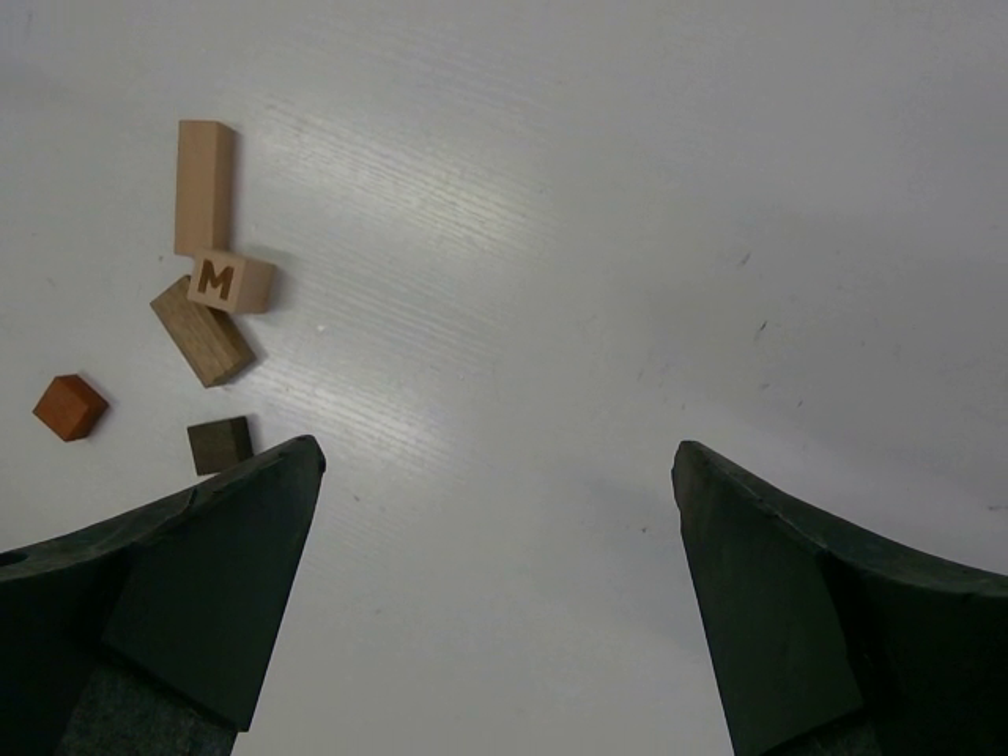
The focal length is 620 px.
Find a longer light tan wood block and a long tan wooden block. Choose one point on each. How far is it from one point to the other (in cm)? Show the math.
Longer light tan wood block: at (205, 177), depth ~ 34.1 cm
Long tan wooden block: at (205, 334), depth ~ 35.0 cm
Gap in the image plane ~ 8.7 cm
Depth gap = 35.0 - 34.1 = 0.9 cm
Total distance = sqrt(gap in the image plane**2 + depth gap**2) = sqrt(8.7**2 + 0.9**2) = 8.7 cm
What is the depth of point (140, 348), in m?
0.373
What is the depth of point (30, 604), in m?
0.063
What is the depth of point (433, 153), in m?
0.337
